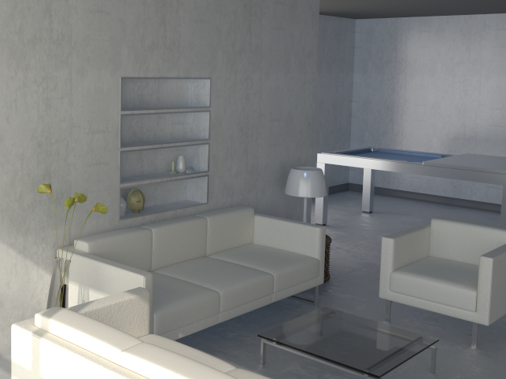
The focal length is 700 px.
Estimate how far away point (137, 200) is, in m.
5.015
